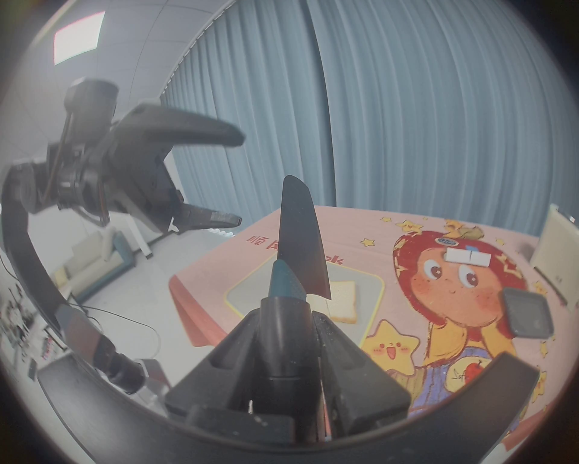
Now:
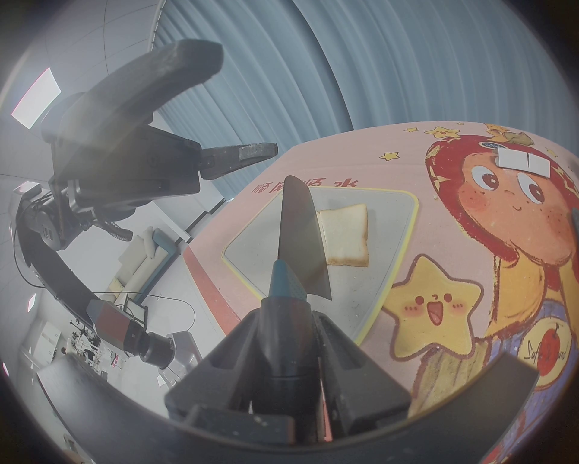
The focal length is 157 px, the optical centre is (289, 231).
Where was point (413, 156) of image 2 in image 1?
[385, 246]
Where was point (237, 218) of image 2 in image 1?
[234, 264]
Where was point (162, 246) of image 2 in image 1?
[120, 252]
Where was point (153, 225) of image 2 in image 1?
[117, 226]
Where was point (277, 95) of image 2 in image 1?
[279, 148]
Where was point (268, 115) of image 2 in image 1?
[264, 163]
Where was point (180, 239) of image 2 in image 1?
[139, 251]
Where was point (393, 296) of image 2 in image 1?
[367, 343]
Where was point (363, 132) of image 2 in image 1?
[346, 211]
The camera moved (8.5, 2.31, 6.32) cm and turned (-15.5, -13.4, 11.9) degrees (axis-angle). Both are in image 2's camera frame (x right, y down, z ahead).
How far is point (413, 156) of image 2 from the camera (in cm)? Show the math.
In image 1: (385, 246)
Lens distortion: too large to triangulate
Estimated depth ≈ 20.7 cm
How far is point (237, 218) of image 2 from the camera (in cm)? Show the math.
In image 1: (234, 264)
Lens distortion: small
Corrected for the turn = (234, 264) rotated by (15.5, 13.4, -11.9) degrees = (277, 227)
Shift in x = 277 - 237 = 40 px
Pixels from centre = 277 - 289 = -12 px
Depth = (focal length * move right - pixels from centre * move ahead) / shift = (157 * 8.5 - (-12) * 6.32) / 40 = (1334.5 - (-75.84)) / 40 = 1410.34 / 40 = 35.3 cm
